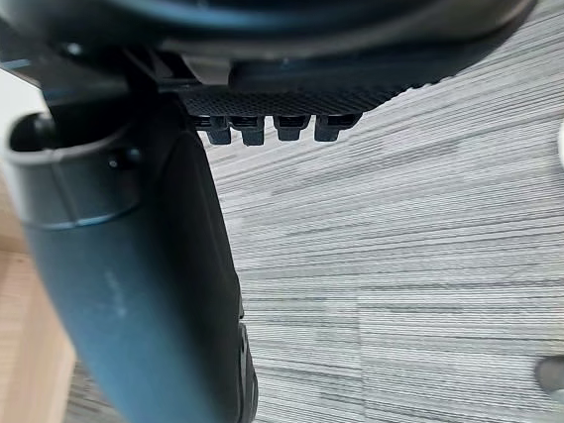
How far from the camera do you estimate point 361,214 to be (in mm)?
686

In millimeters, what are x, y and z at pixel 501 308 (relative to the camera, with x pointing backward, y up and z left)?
(-508, -162, -365)

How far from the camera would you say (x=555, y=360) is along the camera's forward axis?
0.452 meters

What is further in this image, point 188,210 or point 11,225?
point 11,225

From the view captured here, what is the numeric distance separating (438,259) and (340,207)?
23.5 centimetres

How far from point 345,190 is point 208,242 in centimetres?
68.0

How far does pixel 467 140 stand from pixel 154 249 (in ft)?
2.248

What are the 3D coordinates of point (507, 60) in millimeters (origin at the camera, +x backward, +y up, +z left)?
(-592, 299, -448)

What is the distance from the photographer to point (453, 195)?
588 mm

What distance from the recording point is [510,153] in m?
0.550

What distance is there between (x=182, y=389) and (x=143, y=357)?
0.013 m

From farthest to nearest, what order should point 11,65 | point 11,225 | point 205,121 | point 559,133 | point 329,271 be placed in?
1. point 11,225
2. point 329,271
3. point 559,133
4. point 205,121
5. point 11,65

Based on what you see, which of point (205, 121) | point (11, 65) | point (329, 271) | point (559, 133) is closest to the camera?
point (11, 65)

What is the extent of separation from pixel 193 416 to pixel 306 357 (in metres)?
0.667

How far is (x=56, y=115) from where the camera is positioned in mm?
50

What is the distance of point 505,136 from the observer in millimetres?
562

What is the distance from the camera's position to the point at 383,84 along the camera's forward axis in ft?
0.201

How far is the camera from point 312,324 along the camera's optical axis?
27.02 inches

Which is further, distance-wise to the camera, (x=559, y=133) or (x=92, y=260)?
(x=559, y=133)

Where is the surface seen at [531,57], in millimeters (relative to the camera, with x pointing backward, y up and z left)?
(-569, 295, -479)

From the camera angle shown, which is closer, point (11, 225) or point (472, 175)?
point (472, 175)

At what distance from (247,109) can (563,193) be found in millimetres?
631

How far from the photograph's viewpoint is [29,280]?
1012 millimetres
